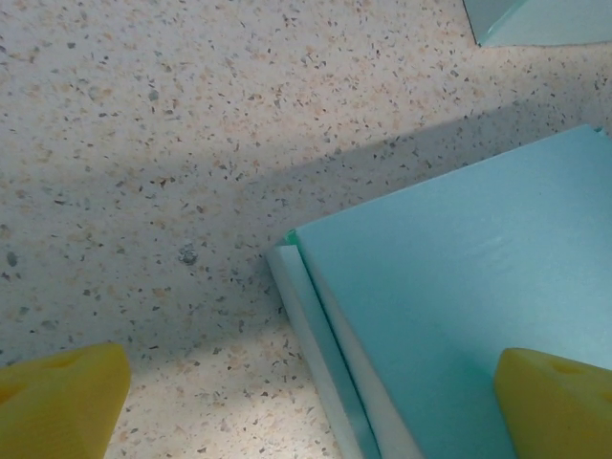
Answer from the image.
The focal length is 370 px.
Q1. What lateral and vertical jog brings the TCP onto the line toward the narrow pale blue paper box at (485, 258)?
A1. Right: 5.7 centimetres; up: 0.9 centimetres

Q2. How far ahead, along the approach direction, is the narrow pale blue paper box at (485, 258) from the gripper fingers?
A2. Approximately 3.8 centimetres

